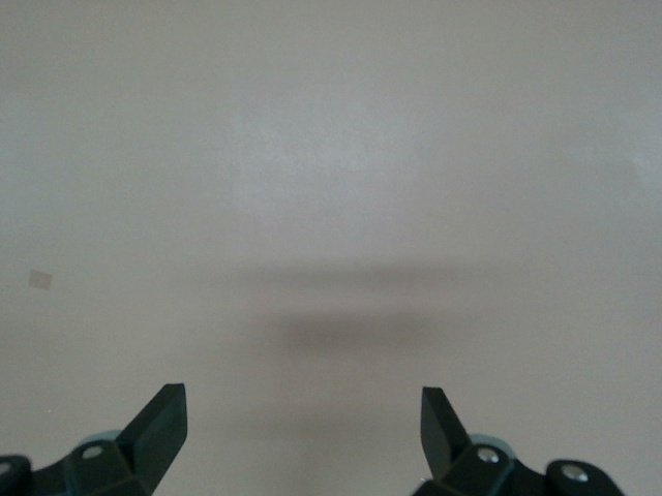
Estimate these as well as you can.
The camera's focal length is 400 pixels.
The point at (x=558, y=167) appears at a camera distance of 551 millimeters.
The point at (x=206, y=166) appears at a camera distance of 545 millimeters.
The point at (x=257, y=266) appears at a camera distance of 560 millimeters.
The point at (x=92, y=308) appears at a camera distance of 563 millimeters.
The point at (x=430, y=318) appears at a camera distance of 571 millimeters.
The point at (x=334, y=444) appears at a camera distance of 589 millimeters.
